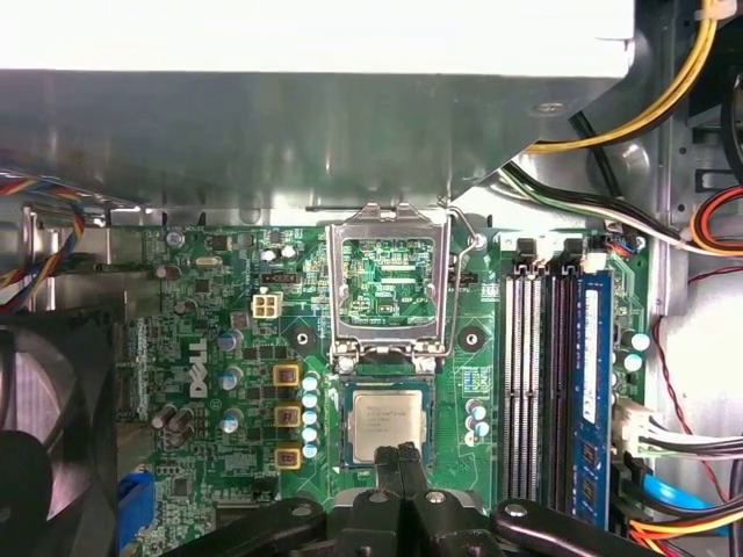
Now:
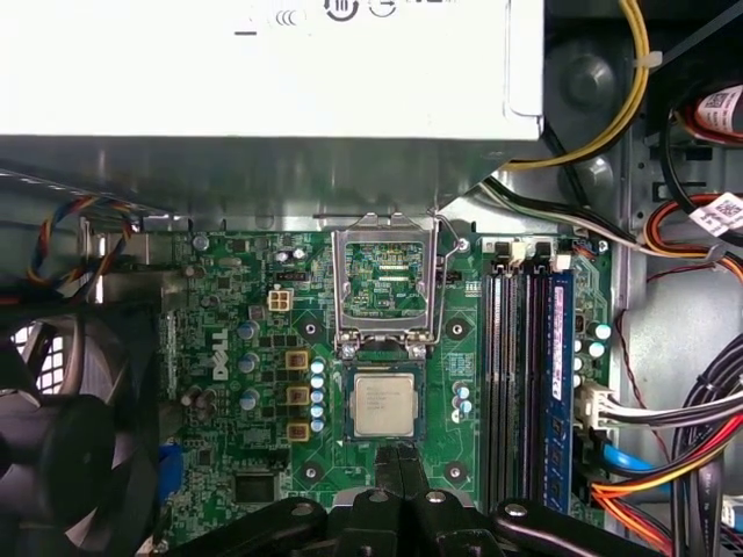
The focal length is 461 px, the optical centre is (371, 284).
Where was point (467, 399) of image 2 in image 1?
[483, 420]
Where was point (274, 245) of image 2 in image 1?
[260, 242]
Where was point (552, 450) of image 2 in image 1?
[582, 480]
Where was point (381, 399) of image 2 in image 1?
[384, 420]
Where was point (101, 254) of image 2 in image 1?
[53, 252]
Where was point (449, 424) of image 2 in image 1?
[462, 448]
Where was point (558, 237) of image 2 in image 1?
[588, 232]
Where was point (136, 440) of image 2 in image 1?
[89, 475]
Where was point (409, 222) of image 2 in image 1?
[417, 214]
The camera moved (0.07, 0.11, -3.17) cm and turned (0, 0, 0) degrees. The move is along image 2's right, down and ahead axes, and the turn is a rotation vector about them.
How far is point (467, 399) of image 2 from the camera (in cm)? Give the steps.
In image 1: (483, 420)
Lens distortion: small
Corrected for the turn = (483, 420) rotated by (0, 0, 0) degrees = (483, 420)
Parallax in y = 420 - 399 = 21 px
Pixels from centre = 420 - 284 = 136 px
Depth = (focal length · move down - pixels from centre · move ahead) / parallax = (461 · 0.11 - 136 · (-3.17)) / 21 = (50.71 - (-431.12)) / 21 = 481.83 / 21 = 22.9 cm
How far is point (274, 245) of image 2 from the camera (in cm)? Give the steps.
In image 1: (260, 242)
Lens distortion: small
Corrected for the turn = (260, 242) rotated by (0, 0, 0) degrees = (260, 242)
Parallax in x = 260 - 274 = -14 px
Pixels from centre = 260 - 371 = -111 px
Depth = (focal length · move right - pixels from centre · move ahead) / parallax = (461 · 0.07 - (-111) · (-3.17)) / (-14) = (32.27 - 351.87) / (-14) = -319.6 / (-14) = 22.8 cm
